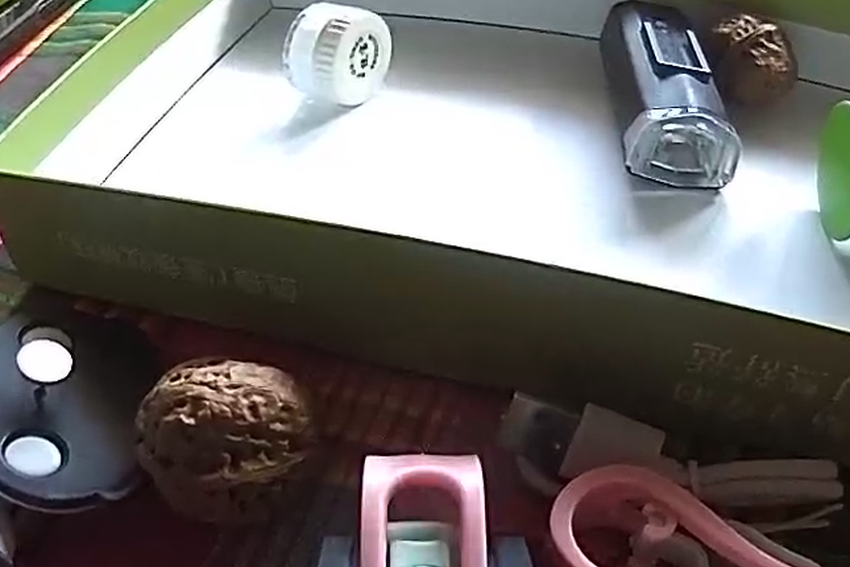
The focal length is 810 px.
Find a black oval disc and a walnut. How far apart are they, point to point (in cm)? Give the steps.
Black oval disc: pixel (45, 412), depth: about 13.7 cm
Walnut: pixel (226, 438), depth: about 12.4 cm
Difference across the image: about 3.8 cm
Depth difference = 13.7 - 12.4 = 1.3 cm
Straight-line distance = sqrt(difference across the image^2 + depth difference^2) = sqrt(3.8^2 + 1.3^2) = 4.0 cm
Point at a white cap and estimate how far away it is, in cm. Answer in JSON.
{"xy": [338, 56], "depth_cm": 20.3}
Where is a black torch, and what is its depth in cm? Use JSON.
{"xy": [664, 108], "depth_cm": 17.8}
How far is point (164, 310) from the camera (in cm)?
17.1
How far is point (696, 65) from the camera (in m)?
0.192
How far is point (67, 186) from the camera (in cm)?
14.9
